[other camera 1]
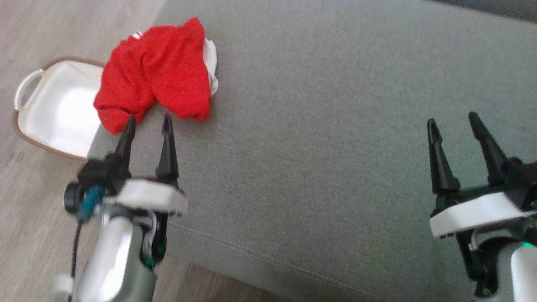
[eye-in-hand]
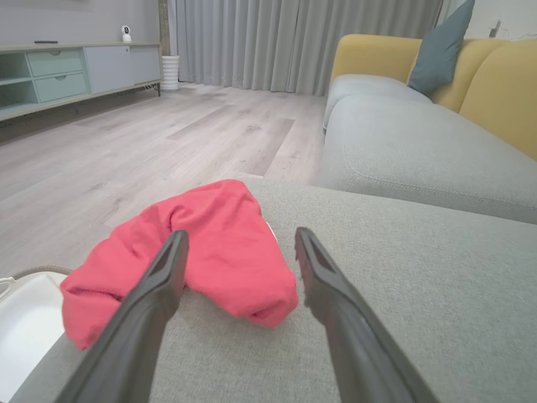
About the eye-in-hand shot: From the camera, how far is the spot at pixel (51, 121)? 1.856 metres
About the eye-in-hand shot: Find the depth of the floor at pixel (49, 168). 1.244 metres
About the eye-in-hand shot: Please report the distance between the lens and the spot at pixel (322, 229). 0.355 metres
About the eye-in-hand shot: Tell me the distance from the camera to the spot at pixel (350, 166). 0.687 metres
